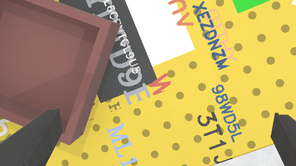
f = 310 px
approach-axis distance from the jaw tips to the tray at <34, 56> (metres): 0.19
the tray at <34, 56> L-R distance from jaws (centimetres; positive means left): 13
